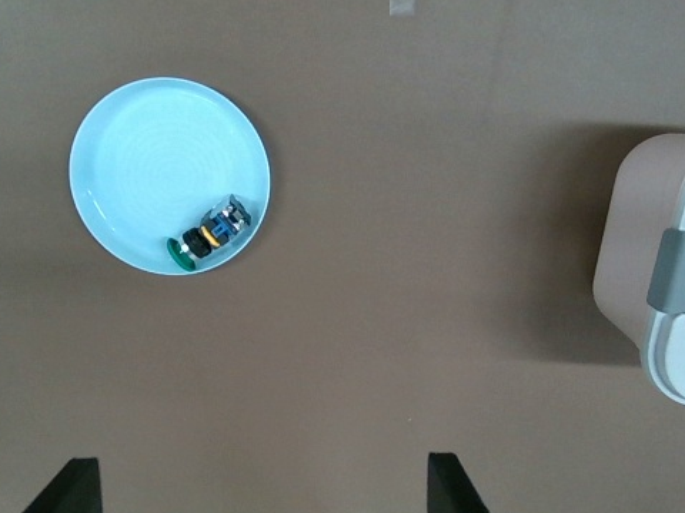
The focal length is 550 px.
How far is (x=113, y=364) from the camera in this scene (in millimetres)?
570

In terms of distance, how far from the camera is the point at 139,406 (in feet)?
1.93

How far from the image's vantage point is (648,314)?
0.46 m

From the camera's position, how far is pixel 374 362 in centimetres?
60.0

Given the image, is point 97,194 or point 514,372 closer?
point 97,194

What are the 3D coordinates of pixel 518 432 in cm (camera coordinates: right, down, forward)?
(20.0, 20.1, 64.4)

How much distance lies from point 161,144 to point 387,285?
264mm

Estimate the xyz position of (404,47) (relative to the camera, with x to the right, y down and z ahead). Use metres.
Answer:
(0.056, -0.192, 0.512)

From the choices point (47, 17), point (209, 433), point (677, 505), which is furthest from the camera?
point (677, 505)

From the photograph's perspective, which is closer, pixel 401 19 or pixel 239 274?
pixel 401 19

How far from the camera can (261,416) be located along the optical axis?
1.987 feet

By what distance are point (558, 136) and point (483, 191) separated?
8.9cm

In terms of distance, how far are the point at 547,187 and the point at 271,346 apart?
0.32 meters

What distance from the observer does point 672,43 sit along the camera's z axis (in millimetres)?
537

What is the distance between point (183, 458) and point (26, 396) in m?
0.18

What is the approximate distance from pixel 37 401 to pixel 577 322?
0.59 metres

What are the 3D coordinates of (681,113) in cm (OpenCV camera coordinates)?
(32.8, -13.9, 55.7)

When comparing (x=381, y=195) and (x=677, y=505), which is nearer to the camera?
(x=381, y=195)

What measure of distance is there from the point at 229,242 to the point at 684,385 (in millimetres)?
407

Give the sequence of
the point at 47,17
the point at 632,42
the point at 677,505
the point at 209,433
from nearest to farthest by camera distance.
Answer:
the point at 47,17 < the point at 632,42 < the point at 209,433 < the point at 677,505

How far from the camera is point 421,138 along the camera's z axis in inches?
21.15

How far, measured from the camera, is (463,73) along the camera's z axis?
1.719 ft

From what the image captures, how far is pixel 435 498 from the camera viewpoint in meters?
0.14
